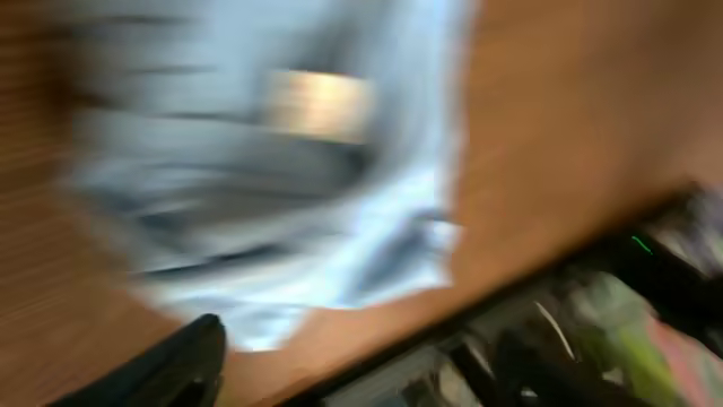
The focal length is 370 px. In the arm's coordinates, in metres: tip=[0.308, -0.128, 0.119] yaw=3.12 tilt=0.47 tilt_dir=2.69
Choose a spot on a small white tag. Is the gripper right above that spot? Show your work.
Small white tag: pixel (320, 101)
Going straight down, the gripper lands at: (259, 135)
Gap right in the image ≈ 0.033 m
Gap up in the image ≈ 0.014 m
Image right, in the arm's axes = (cos(yaw), sin(yaw)) = (cos(3.12), sin(3.12)) = (-1.000, 0.022)
Image up, in the arm's axes = (-sin(yaw), cos(yaw)) = (-0.022, -1.000)
Move = gap right * image right + gap up * image up = 0.033 * (-1.000, 0.022) + 0.014 * (-0.022, -1.000) = (-0.033, -0.013) m
Target = tip + move = (0.308, -0.128) + (-0.033, -0.013) = (0.275, -0.141) m
Distance to move = sqrt((-0.033)^2 + (-0.013)^2) = 0.035 m
Lined up (within 0.02 m)? 0.035 >= 0.02, so no
